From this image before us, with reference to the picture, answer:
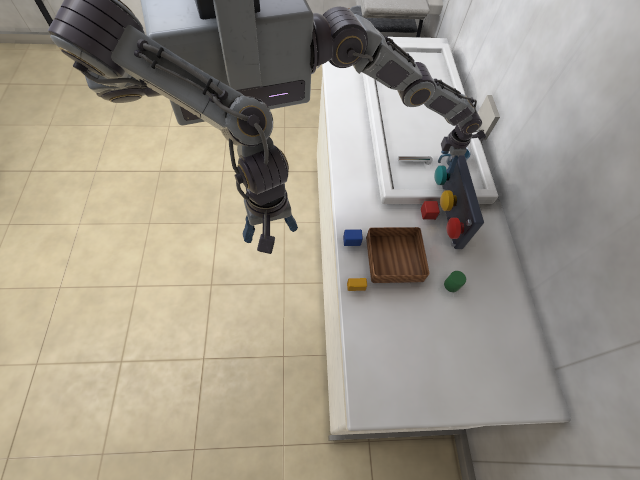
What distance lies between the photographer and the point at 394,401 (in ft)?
3.576

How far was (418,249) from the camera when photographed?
4.347ft

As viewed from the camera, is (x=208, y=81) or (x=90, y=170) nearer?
(x=208, y=81)

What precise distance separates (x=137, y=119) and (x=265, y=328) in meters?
1.777

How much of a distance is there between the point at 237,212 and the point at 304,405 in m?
1.179

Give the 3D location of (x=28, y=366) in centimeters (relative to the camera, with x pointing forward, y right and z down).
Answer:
(187.4, -142.1, 61.7)

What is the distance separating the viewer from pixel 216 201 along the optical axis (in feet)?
7.874

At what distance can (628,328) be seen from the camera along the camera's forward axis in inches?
35.52

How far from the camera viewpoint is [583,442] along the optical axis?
104.7cm

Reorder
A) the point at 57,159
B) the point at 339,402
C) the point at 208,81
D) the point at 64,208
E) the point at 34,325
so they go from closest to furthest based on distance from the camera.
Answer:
the point at 208,81
the point at 339,402
the point at 34,325
the point at 64,208
the point at 57,159

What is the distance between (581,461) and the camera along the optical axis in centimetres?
105.5

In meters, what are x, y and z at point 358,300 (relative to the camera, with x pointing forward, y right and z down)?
(1.232, 0.123, 0.194)

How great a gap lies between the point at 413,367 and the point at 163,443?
1282 mm

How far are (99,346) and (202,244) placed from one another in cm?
73.3

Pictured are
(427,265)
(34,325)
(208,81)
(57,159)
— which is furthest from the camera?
(57,159)

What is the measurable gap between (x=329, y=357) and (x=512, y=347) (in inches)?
33.64

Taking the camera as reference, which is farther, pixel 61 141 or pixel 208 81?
pixel 61 141

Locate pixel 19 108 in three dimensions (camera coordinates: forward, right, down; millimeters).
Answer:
(2687, -2101, -919)

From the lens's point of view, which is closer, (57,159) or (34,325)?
(34,325)

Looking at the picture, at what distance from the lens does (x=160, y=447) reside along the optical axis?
5.703ft

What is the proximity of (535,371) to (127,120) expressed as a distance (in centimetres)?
280.0

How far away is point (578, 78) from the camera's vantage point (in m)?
1.052

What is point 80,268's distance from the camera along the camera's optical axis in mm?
2135
